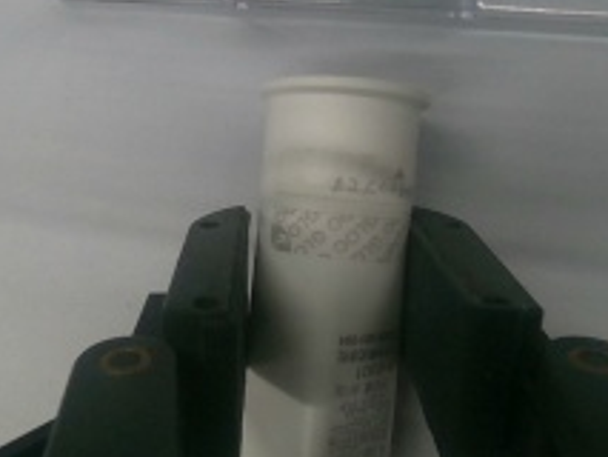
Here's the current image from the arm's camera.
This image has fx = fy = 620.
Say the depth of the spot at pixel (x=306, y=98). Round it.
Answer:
8 cm.
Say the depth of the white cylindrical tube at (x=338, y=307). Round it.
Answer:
8 cm.
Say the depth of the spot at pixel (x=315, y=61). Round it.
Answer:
11 cm.
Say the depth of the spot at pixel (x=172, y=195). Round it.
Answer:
12 cm.
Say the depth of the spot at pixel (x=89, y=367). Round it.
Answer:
6 cm.
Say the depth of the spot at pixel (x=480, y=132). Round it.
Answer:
11 cm.
